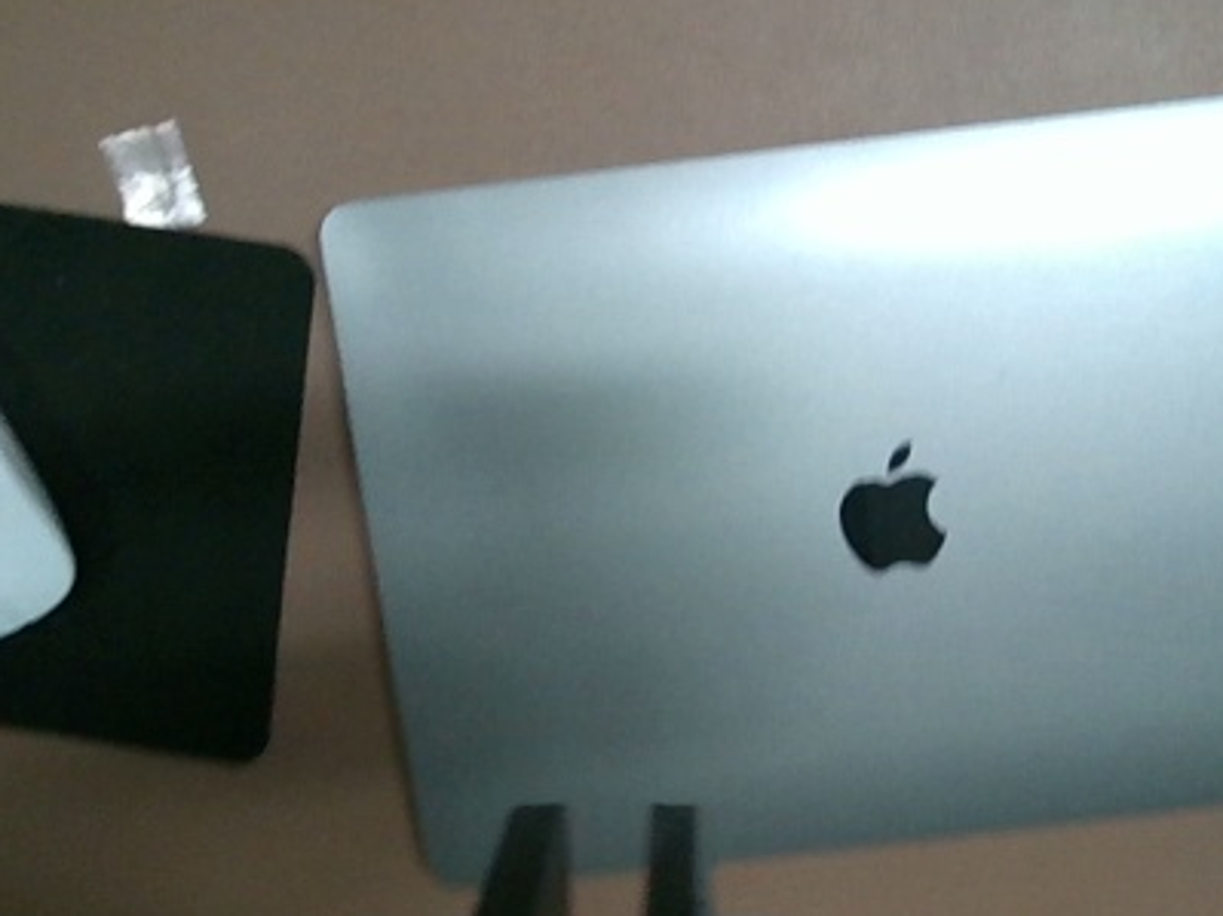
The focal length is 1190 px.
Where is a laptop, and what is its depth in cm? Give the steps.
Location: (914, 482)
Endpoints: (850, 142), (930, 833)
Span in pixels = √((930 - 850)² + (833 - 142)²) = 696 px
Actual span ≈ 21.0 cm
Depth = focal length × actual span / span in pixels = 1190 × 21.0 / 696 = 35.9 cm
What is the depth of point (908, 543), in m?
0.351
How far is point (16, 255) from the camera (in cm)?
34.3
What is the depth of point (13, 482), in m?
0.334
